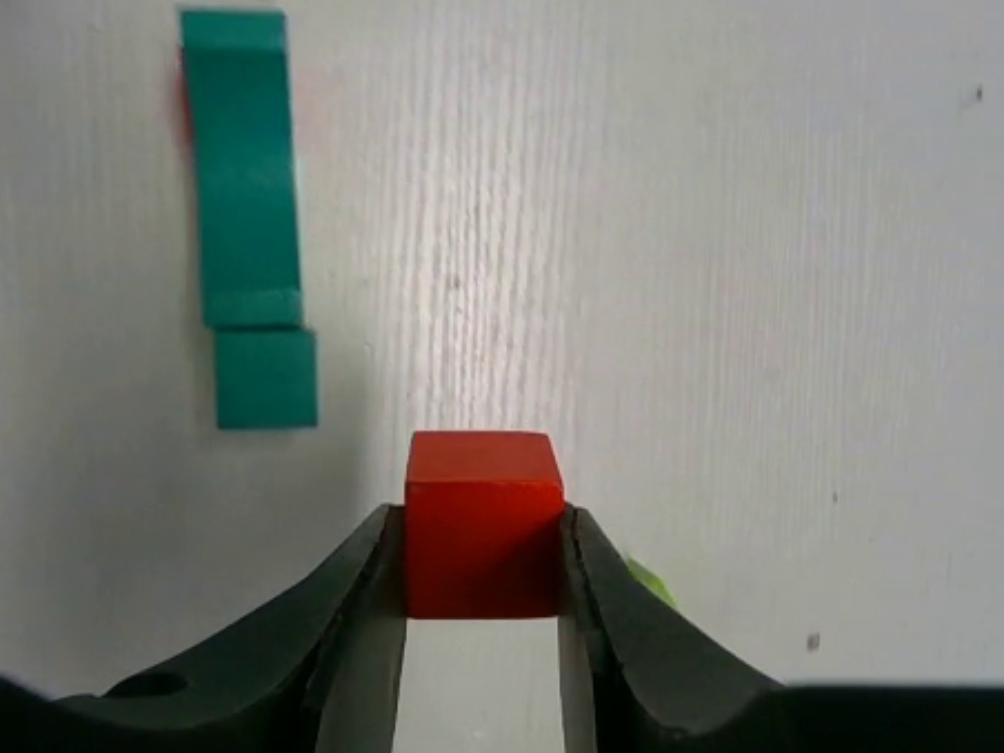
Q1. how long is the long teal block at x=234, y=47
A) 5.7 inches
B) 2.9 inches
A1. B

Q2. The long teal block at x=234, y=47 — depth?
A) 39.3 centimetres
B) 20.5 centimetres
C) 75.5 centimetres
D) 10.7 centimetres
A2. B

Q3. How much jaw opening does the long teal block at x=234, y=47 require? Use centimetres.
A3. 2.3 centimetres

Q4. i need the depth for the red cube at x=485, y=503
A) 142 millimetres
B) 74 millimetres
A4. A

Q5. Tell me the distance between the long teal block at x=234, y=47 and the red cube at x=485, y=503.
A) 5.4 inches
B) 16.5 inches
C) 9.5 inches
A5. A

